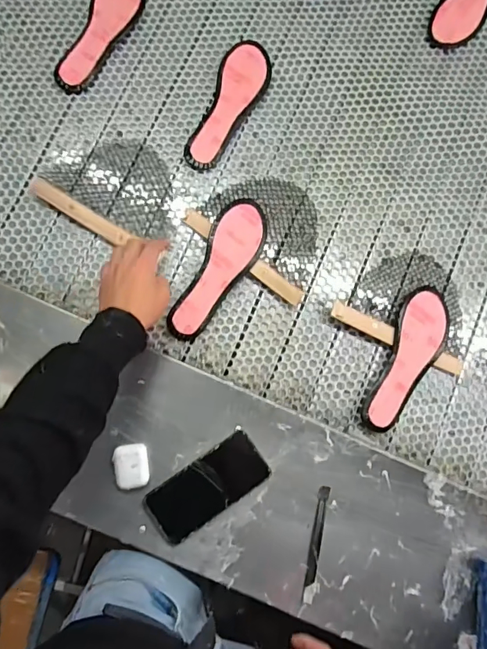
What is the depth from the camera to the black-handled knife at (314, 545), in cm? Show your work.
Edge pixels: (324, 486), (307, 604)
Real span parallel to the image plane ≈ 16.4 cm
Apparent span = √((324 − 307)² + (604 − 486)²) = 119 px
Focal length ≈ 450 px
Distance = focal length × real span / apparent span = 450 × 16.4 / 119 = 62.0 cm
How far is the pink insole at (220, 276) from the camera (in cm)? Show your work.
Edge pixels: (256, 203), (181, 340)
Real span parallel to the image plane ≈ 23.6 cm
Apparent span = √((256 − 181)² + (340 − 203)²) = 156 px
Distance = focal length × real span / apparent span = 450 × 23.6 / 156 = 68.1 cm
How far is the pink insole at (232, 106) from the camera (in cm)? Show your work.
Edge pixels: (257, 42), (204, 170)
Real span parallel to the image plane ≈ 22.2 cm
Apparent span = √((257 − 204)² + (170 − 42)²) = 139 px
Distance = focal length × real span / apparent span = 450 × 22.2 / 139 = 71.9 cm
